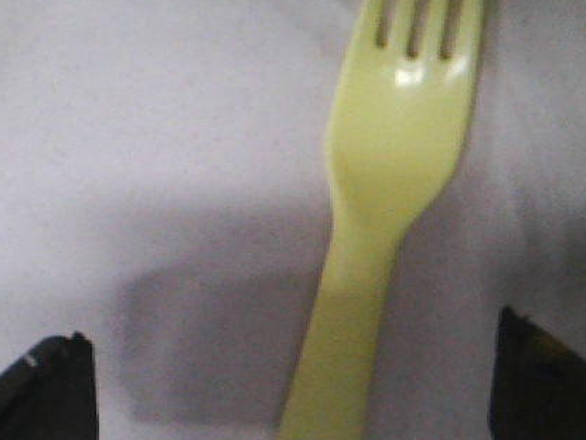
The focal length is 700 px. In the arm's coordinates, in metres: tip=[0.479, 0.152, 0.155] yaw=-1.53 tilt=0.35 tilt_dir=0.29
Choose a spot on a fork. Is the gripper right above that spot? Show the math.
Fork: pixel (401, 112)
Spot straight below the gripper: (301, 354)
Gap right in the image ~ 0.020 m
Gap up in the image ~ 0.046 m
Image right, in the arm's axes = (cos(yaw), sin(yaw)) = (cos(-1.53), sin(-1.53)) = (0.041, -0.999)
Image up, in the arm's axes = (-sin(yaw), cos(yaw)) = (0.999, 0.041)
Move = gap right * image right + gap up * image up = 0.020 * (0.041, -0.999) + 0.046 * (0.999, 0.041) = (0.047, -0.018) m
New position = tip + move = (0.479, 0.152) + (0.047, -0.018) = (0.526, 0.134) m
Length of the move = sqrt(0.047**2 + (-0.018)**2) = 0.050 m
Lined up (within 0.02 m)? 0.050 >= 0.02, so no
